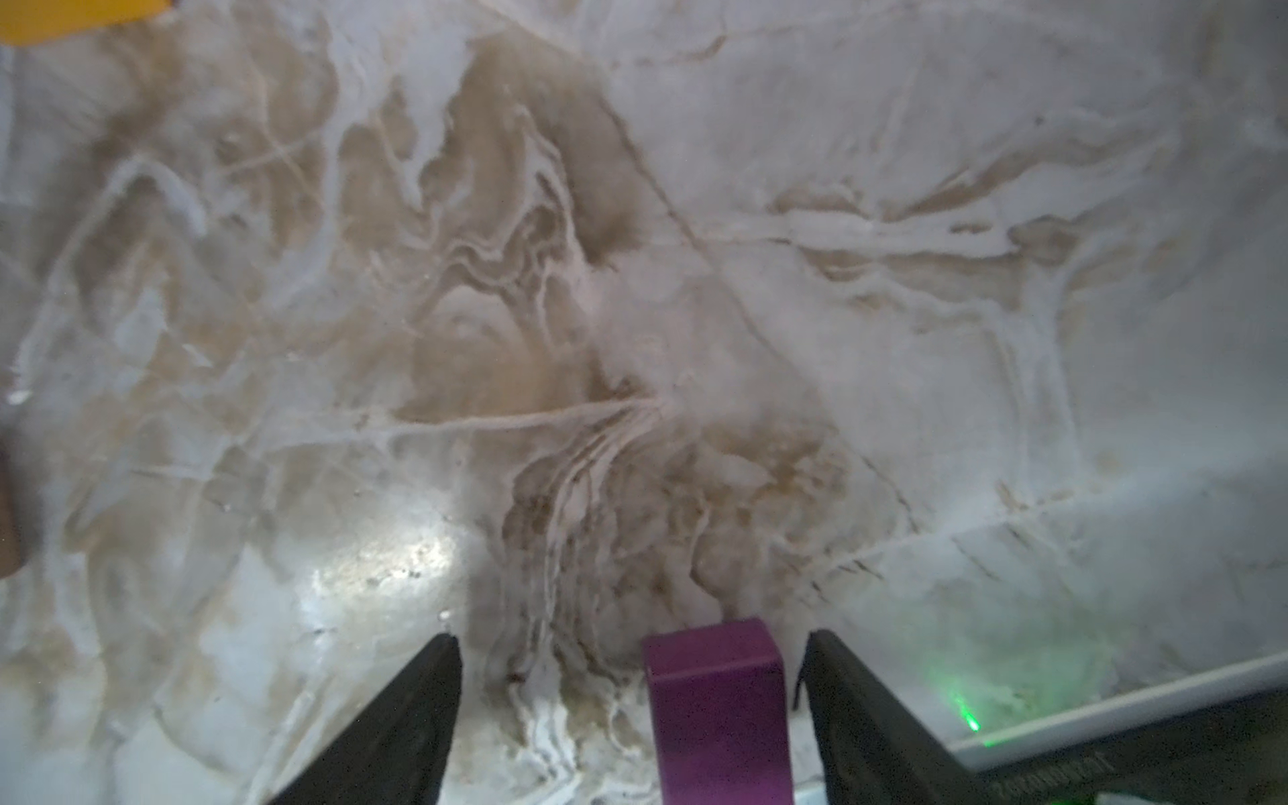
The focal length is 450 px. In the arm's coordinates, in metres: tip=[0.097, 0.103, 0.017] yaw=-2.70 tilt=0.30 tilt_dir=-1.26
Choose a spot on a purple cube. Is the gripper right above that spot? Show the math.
Purple cube: at (718, 689)
Spot straight below the gripper: (637, 635)
Offset right in the image ≈ 0.016 m
Offset up in the image ≈ -0.004 m
Image right, in the arm's axes = (cos(yaw), sin(yaw)) = (cos(-2.70), sin(-2.70)) = (-0.904, -0.427)
Image up, in the arm's axes = (-sin(yaw), cos(yaw)) = (0.427, -0.904)
Move = offset right * image right + offset up * image up = 0.016 * (-0.904, -0.427) + (-0.004) * (0.427, -0.904) = (-0.016, -0.003) m
New position = tip + move = (0.097, 0.103) + (-0.016, -0.003) = (0.081, 0.100) m
Length of the move = sqrt((-0.016)^2 + (-0.003)^2) = 0.016 m
Lined up (within 0.02 m)? 0.016 < 0.02, so yes
